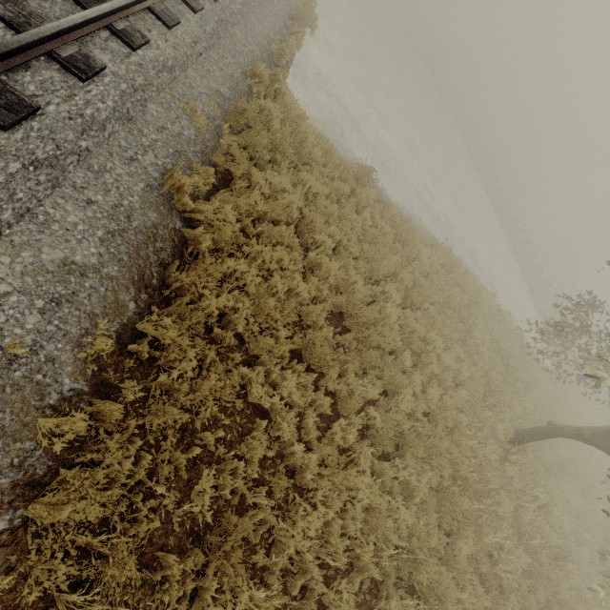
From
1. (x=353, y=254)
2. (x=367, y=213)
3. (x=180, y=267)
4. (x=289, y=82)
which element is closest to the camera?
(x=180, y=267)

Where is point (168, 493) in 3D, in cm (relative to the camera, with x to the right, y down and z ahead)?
(-146, 200, 325)

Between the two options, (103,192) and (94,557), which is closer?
(94,557)

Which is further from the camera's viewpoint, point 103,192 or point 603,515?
point 603,515

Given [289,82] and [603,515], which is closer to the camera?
[289,82]

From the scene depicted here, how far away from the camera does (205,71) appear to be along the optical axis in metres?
6.08

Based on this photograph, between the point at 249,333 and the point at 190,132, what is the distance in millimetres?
3512

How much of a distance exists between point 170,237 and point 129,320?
1.35m

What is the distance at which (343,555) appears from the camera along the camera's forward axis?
431 centimetres

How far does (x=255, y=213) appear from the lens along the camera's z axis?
5.72 m

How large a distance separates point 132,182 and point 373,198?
748 centimetres

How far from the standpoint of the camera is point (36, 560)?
96.7 inches

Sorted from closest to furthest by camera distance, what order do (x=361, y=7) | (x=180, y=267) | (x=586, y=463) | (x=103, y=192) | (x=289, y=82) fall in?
(x=103, y=192) < (x=180, y=267) < (x=289, y=82) < (x=586, y=463) < (x=361, y=7)

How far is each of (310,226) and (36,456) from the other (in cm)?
553

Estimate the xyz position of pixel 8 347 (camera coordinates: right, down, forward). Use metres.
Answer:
(-2.42, 0.35, 2.48)

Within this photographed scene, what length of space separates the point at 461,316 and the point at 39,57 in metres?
12.3

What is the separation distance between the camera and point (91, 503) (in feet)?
8.45

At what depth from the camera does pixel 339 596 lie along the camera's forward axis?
149 inches

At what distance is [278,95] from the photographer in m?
8.70

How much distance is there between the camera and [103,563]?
261 cm

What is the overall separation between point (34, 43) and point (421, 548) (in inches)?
336

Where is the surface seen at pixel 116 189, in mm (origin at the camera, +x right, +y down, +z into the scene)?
(-2311, -1422, 3744)
